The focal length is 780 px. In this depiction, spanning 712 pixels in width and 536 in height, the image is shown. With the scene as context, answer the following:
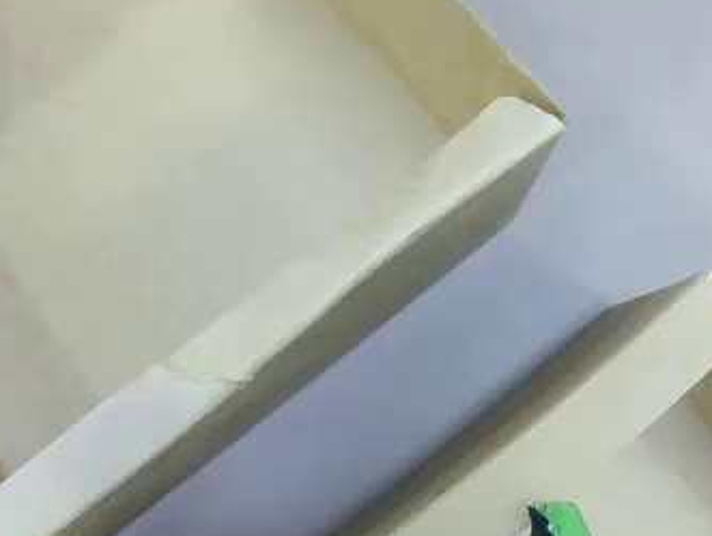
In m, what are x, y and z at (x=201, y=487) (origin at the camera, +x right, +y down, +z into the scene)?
(-0.048, 0.068, 0.232)

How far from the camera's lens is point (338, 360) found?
0.234 m

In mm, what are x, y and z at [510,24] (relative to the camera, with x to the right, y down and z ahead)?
(53, -82, 251)

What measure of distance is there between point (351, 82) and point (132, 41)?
0.256 ft

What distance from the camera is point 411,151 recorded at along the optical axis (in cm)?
24.6

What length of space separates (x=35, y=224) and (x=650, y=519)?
22.4cm

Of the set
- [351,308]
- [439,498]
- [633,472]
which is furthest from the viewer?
[633,472]

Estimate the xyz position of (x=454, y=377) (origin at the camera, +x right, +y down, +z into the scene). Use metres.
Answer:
(0.030, 0.033, 0.235)

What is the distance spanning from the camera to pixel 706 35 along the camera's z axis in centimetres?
24.8

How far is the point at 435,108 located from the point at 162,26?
0.099 meters

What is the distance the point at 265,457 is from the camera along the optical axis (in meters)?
0.233

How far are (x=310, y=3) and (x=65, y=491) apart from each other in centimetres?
17.9

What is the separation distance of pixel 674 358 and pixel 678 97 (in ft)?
0.420

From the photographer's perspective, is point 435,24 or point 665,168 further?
point 665,168

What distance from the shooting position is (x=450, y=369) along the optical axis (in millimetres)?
235

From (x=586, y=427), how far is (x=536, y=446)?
0.036ft

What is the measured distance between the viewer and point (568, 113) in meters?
0.246

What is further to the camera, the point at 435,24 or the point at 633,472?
the point at 633,472

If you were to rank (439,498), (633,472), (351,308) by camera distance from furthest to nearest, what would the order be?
(633,472) > (351,308) > (439,498)

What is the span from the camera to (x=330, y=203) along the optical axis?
0.245m

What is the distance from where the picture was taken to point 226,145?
0.818 feet

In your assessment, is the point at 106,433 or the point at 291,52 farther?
the point at 291,52

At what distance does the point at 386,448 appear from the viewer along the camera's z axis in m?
0.233
